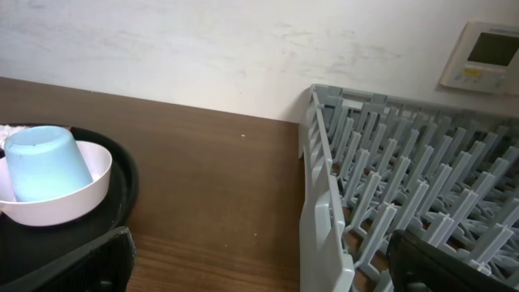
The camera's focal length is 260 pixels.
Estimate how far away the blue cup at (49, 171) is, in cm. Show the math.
Physical size ≈ 7.6 cm
Endpoints: (38, 127), (56, 197)
Size in the image = √((56 - 38)² + (197 - 127)²) = 72 px
Distance from the camera = focal length · physical size / size in the image = 260 · 7.6 / 72 = 27.4 cm
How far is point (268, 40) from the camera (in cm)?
54.2
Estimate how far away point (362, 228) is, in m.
0.339
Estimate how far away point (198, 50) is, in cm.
56.5
